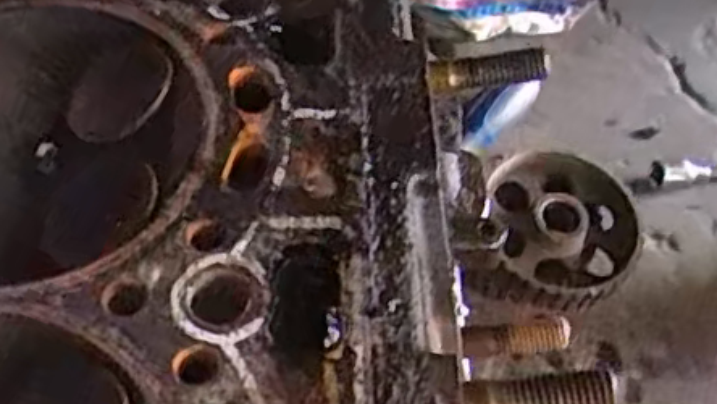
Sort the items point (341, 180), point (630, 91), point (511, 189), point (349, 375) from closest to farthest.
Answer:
point (349, 375) → point (341, 180) → point (511, 189) → point (630, 91)

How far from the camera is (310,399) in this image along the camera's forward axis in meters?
0.148

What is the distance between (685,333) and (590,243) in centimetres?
7.8

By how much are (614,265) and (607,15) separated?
9.00 inches

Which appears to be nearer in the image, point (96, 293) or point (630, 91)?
point (96, 293)

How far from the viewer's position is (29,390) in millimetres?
151

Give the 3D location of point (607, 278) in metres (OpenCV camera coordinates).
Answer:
(0.143, 0.044, 0.517)

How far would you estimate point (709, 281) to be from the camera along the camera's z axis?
54.9cm

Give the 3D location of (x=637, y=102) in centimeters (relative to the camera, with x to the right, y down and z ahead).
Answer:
(18.5, -6.6, 59.7)

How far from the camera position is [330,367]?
0.151m

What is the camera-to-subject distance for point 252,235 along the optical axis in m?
0.165

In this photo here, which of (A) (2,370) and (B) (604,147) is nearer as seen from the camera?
(A) (2,370)

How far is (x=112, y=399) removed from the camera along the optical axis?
14.8 centimetres

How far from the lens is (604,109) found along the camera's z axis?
61.0 centimetres

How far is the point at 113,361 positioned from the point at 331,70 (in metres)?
0.073

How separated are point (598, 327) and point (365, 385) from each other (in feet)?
1.352

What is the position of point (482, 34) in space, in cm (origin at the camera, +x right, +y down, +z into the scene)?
(8.7, -11.7, 63.1)

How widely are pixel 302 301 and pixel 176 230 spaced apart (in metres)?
0.027

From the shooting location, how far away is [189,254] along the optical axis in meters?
0.162

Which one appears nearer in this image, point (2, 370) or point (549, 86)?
point (2, 370)

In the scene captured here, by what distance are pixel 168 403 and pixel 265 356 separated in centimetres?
1.7

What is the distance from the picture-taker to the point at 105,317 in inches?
6.10

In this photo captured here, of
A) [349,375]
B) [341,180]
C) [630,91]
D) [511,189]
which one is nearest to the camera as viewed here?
[349,375]
